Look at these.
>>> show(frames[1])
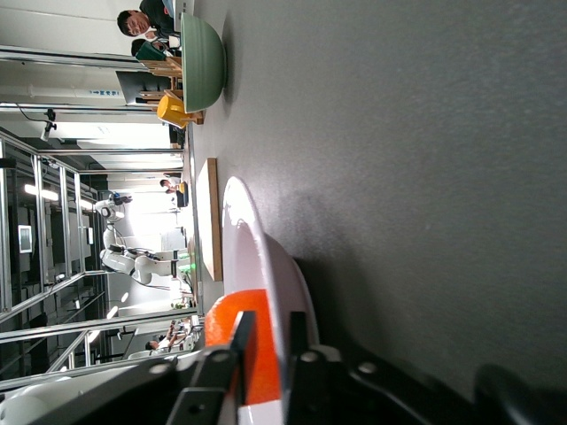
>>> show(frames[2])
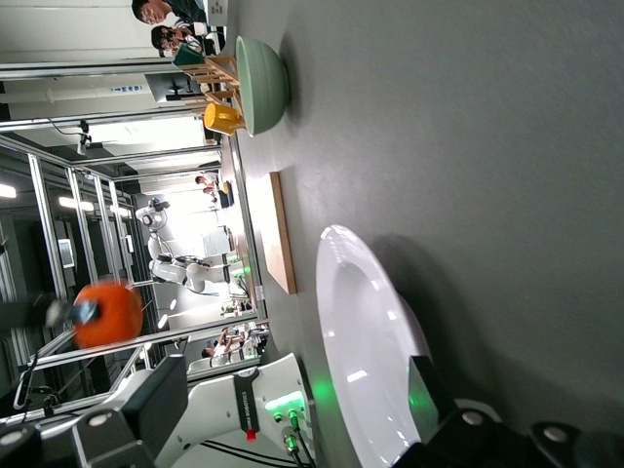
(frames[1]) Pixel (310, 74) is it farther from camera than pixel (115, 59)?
No.
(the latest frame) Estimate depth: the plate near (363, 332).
About 0.342 meters.
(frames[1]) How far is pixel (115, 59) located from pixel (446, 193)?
Somewhere around 1.549 meters.
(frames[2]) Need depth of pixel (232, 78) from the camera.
0.976 meters, roughly.
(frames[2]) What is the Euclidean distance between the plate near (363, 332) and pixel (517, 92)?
0.244 meters
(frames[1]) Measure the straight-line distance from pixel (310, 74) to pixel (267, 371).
It comes to 0.160 meters.
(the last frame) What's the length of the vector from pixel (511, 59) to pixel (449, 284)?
I get 0.119 meters.
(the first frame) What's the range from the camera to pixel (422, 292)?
Looks like 0.114 meters.
